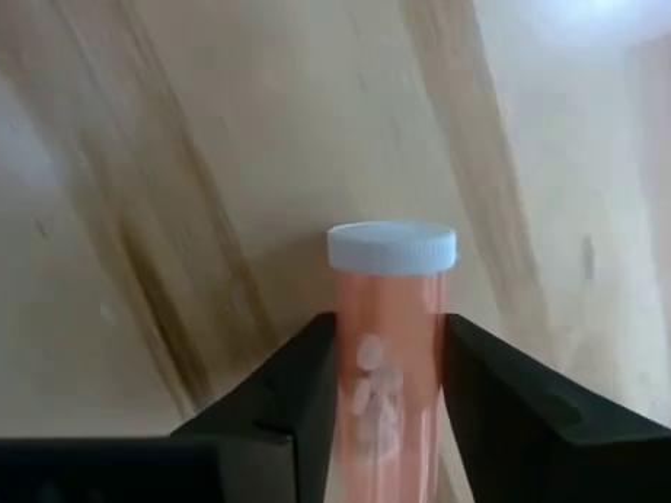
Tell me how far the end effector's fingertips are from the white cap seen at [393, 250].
I estimate 3 centimetres.

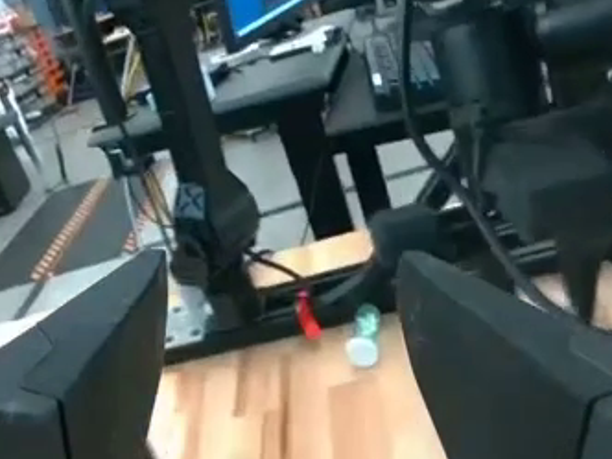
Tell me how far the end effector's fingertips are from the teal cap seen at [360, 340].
I estimate 45 centimetres.

